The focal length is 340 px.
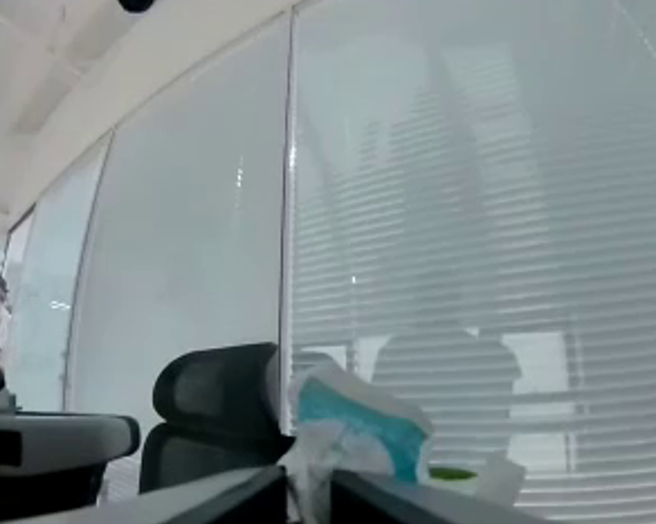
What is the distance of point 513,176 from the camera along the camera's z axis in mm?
613

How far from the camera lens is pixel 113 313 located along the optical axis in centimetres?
107.5

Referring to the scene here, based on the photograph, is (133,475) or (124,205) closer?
(133,475)

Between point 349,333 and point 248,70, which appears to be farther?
point 248,70

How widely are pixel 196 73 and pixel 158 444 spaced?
138.4 centimetres

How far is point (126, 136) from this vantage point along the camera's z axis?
1.442 meters

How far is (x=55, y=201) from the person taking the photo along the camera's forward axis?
1.752m

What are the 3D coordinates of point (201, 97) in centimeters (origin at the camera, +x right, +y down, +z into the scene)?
(-47.8, -63.9, 121.4)

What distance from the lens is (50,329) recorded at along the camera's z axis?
1.310 m

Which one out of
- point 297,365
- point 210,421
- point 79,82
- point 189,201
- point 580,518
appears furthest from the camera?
point 79,82

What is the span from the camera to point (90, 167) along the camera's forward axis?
1566 mm

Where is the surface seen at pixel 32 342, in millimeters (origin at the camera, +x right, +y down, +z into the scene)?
(-1555, 381, 1399)

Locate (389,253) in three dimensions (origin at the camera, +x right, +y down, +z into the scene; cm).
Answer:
(12.5, -2.0, 68.7)

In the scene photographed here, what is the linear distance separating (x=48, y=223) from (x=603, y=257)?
8.141 feet

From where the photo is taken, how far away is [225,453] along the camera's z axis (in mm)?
561

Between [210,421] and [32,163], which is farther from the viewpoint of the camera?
[32,163]

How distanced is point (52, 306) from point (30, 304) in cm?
41.7

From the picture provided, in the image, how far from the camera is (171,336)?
0.898m

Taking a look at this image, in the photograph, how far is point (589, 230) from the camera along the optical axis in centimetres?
51.8

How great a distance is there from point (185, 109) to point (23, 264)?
1.690 metres

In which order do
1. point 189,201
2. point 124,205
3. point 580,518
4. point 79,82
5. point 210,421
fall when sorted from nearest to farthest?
point 580,518, point 210,421, point 189,201, point 124,205, point 79,82

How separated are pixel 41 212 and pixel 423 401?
2.515 metres

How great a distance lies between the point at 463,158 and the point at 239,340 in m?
0.648
